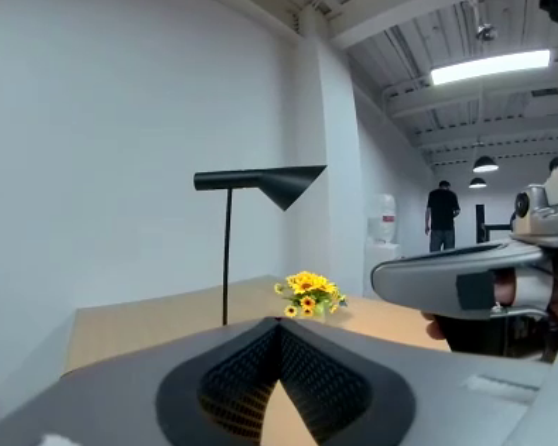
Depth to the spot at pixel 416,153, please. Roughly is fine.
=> Roughly 3.8 meters.
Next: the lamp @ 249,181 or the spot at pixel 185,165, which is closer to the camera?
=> The lamp @ 249,181.
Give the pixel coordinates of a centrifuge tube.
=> Not visible.
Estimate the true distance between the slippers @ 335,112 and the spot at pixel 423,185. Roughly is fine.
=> No slippers in view.
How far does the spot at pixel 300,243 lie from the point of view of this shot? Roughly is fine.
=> Roughly 1.4 meters.
